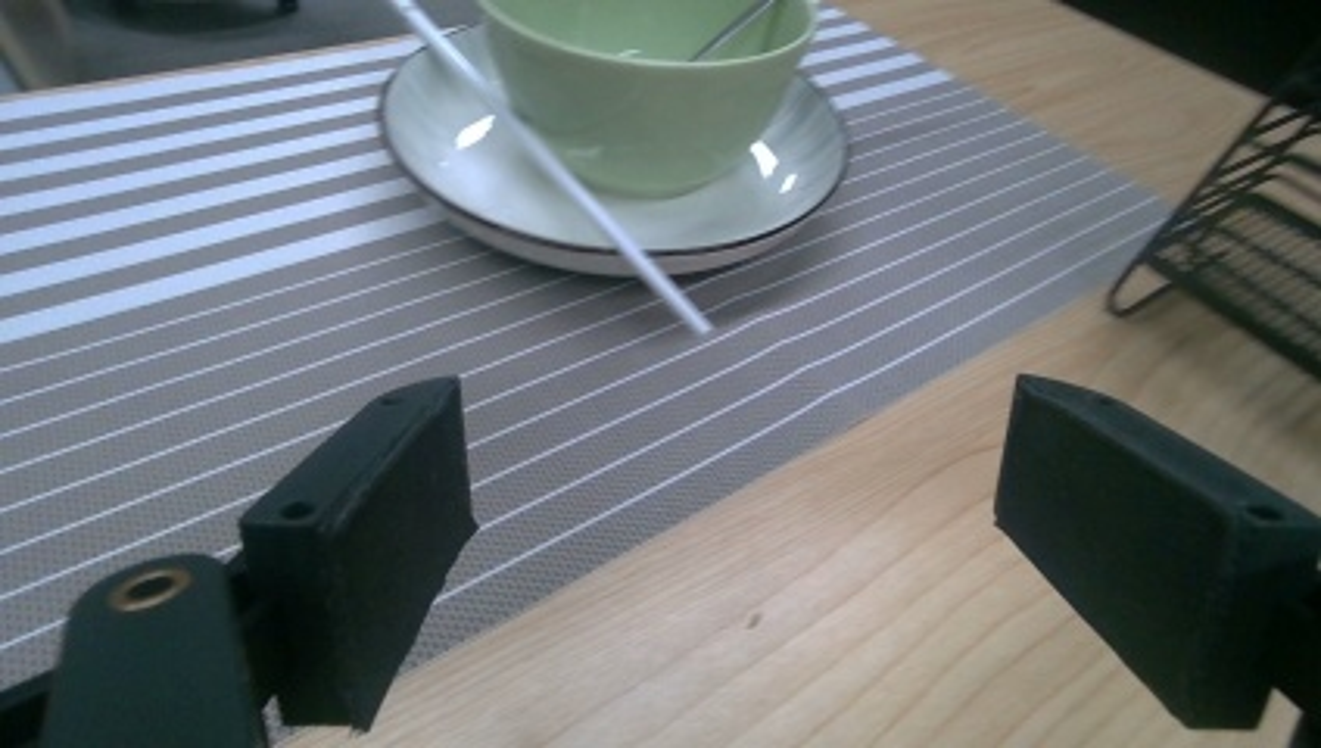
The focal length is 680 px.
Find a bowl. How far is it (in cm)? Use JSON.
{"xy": [652, 95], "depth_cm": 20.7}
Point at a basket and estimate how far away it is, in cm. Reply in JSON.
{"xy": [1244, 235], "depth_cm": 29.7}
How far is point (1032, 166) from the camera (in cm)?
32.9
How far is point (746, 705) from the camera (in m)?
0.157
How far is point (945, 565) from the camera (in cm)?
18.5
